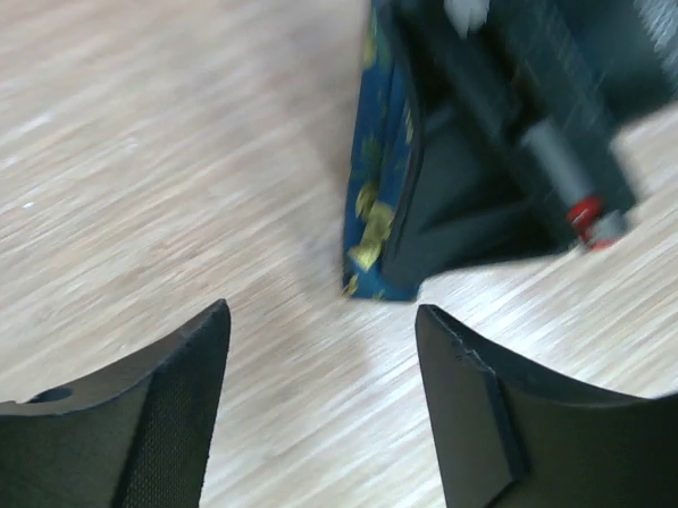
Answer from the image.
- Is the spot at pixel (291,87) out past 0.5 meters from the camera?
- nope
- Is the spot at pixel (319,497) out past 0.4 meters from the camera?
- nope
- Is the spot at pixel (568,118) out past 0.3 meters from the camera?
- nope
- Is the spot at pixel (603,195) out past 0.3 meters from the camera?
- nope
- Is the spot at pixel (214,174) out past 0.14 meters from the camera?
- yep
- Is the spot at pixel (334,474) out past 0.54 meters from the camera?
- nope
